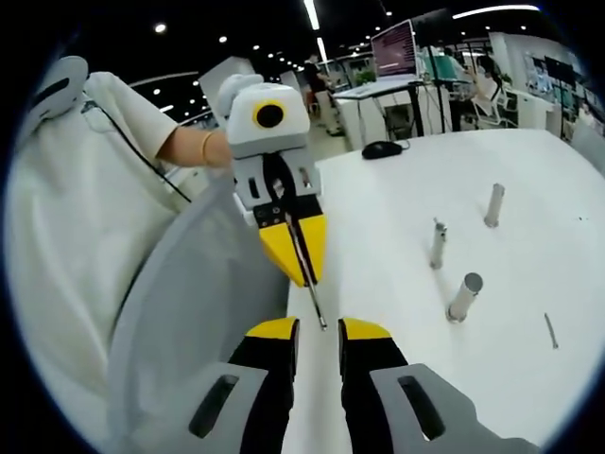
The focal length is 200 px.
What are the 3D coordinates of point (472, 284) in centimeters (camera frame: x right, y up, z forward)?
(12.9, -4.3, 11.9)

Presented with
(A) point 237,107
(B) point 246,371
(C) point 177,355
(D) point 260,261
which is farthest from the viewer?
(D) point 260,261

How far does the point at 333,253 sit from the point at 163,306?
23.8cm

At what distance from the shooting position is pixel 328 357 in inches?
7.04

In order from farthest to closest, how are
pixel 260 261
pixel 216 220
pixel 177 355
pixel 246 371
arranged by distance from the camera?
pixel 260 261 → pixel 216 220 → pixel 177 355 → pixel 246 371

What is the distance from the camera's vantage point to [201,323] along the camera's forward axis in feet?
0.641

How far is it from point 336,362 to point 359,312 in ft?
0.207

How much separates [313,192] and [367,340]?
4.62 inches

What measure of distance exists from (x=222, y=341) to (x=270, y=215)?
0.181 m

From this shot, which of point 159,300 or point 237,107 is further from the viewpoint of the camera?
point 159,300

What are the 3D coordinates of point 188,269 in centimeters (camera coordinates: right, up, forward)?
(-15.1, -4.7, 20.9)

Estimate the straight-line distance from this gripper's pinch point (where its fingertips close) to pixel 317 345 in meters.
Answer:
0.093

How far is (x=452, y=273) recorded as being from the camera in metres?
0.194

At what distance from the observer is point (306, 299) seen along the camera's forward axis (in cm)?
24.6

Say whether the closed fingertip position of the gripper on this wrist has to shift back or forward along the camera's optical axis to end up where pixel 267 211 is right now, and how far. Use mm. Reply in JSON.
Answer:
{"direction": "forward", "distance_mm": 21}

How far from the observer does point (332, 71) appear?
385.5 cm

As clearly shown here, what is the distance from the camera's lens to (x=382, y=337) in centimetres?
7.9

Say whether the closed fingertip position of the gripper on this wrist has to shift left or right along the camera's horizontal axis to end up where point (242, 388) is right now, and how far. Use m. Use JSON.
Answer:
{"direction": "left", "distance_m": 0.027}

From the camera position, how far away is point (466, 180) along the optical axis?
0.984 ft

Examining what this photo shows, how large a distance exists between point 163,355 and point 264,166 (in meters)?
0.227

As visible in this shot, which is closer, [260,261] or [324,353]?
[324,353]

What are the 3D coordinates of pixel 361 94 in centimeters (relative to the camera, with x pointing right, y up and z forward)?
(14.9, 41.4, 49.1)

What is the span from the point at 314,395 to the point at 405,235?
0.236 metres

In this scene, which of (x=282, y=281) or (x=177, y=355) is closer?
(x=177, y=355)

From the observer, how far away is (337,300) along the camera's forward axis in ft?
0.754

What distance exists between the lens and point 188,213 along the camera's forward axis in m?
0.237

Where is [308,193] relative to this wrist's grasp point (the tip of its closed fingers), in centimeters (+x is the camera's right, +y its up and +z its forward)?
(-0.7, 9.2, 3.4)
